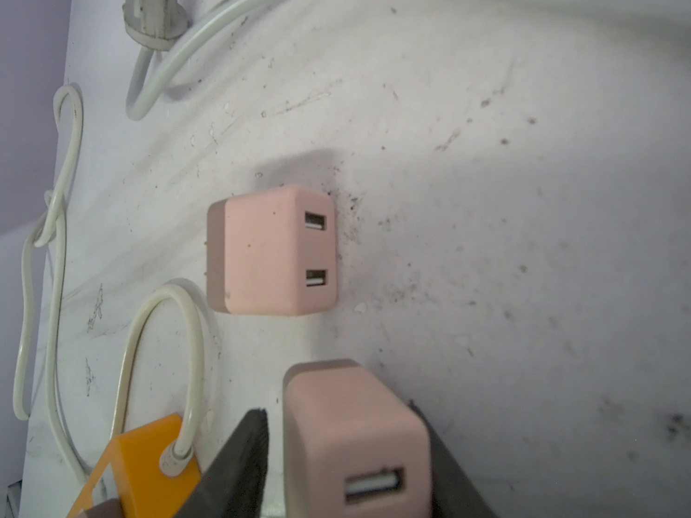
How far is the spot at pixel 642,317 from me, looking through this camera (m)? approximately 0.073 m
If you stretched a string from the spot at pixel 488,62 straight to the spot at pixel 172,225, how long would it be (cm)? approximately 17.6 cm
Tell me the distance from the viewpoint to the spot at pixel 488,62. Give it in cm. approximately 8.8 cm
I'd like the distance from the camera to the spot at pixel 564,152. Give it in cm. approximately 7.9 cm
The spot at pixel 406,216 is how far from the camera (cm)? approximately 10.2 cm
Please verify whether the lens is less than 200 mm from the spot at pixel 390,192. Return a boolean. true
